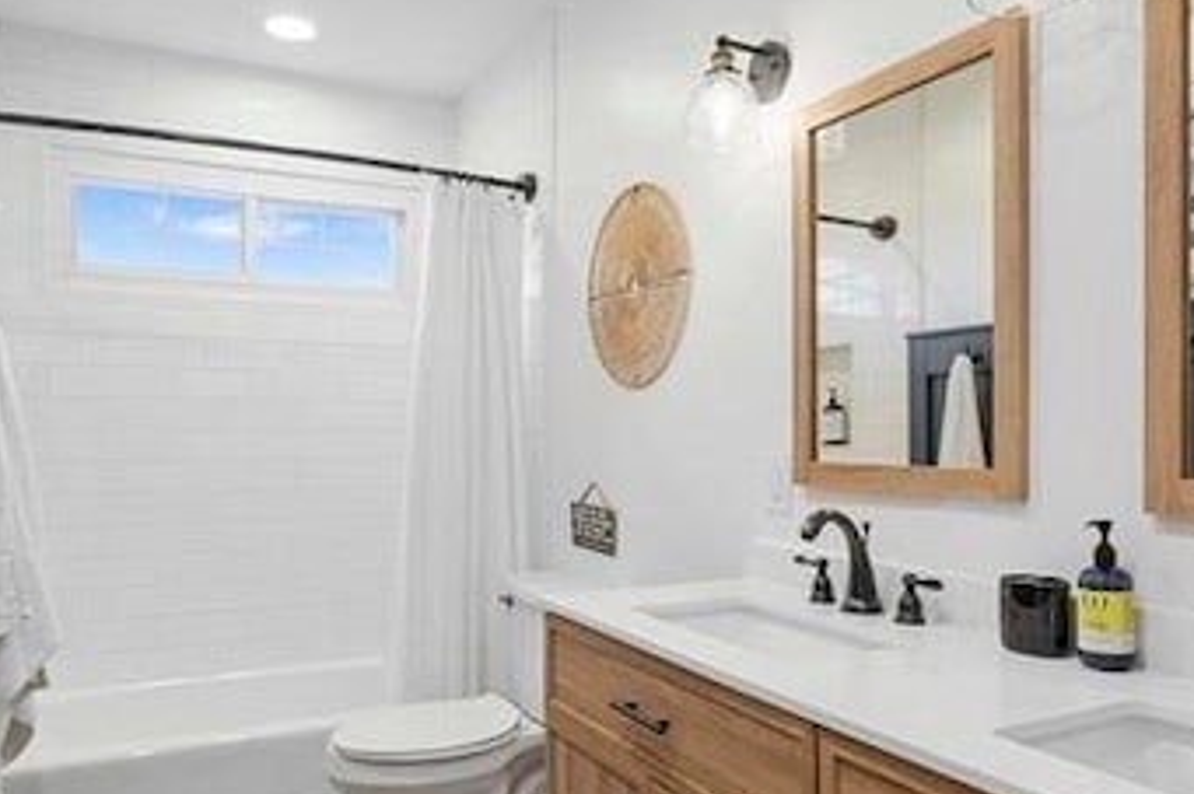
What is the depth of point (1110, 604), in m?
1.289
